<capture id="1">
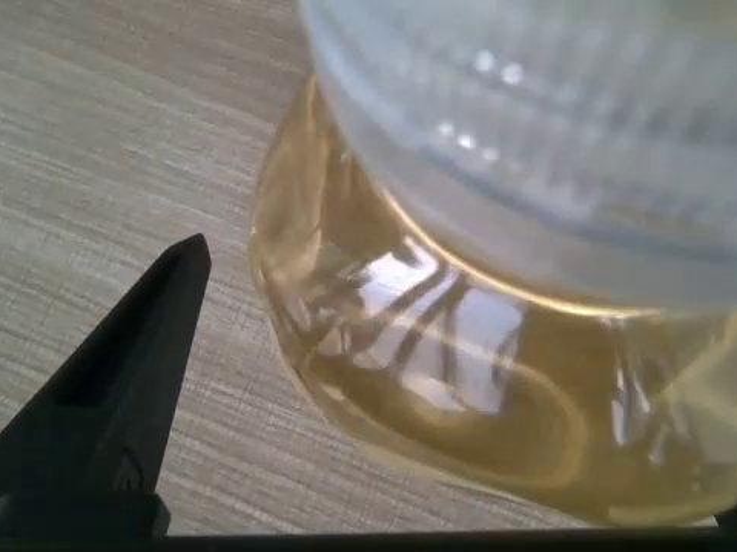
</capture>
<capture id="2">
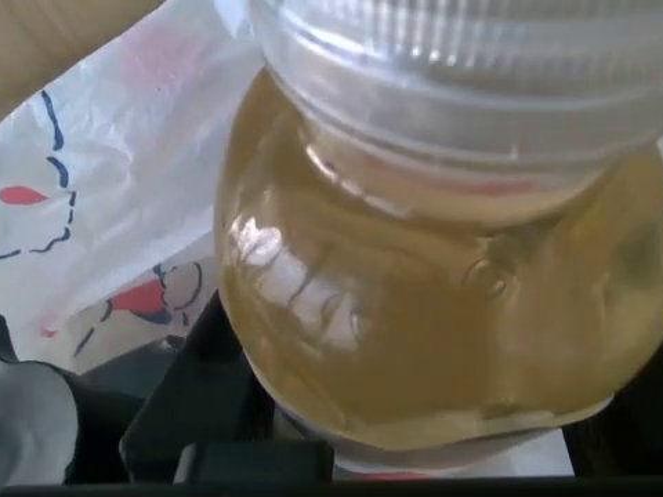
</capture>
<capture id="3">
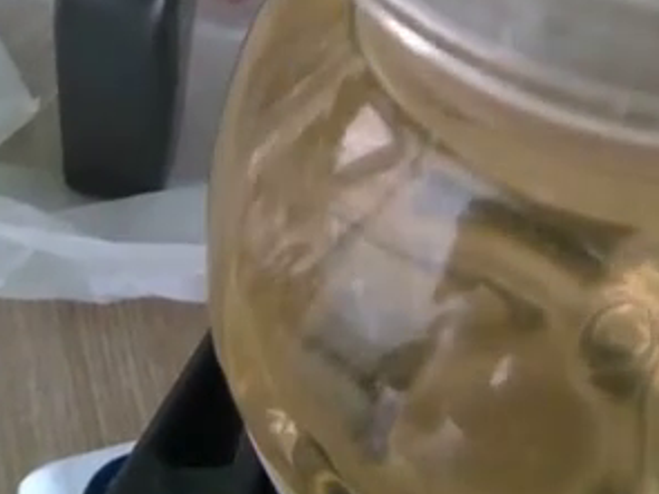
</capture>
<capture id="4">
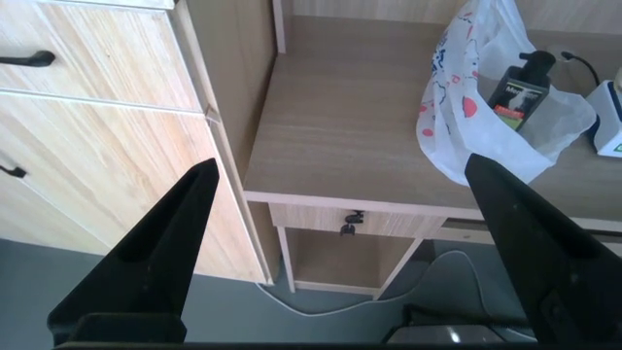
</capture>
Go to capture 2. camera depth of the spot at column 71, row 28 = 39.0 cm
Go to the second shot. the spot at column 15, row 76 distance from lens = 39.6 cm
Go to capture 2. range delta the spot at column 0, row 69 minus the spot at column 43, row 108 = 24.7 cm
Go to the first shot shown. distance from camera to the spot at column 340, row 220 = 18.3 cm
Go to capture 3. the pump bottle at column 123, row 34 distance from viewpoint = 22.5 cm
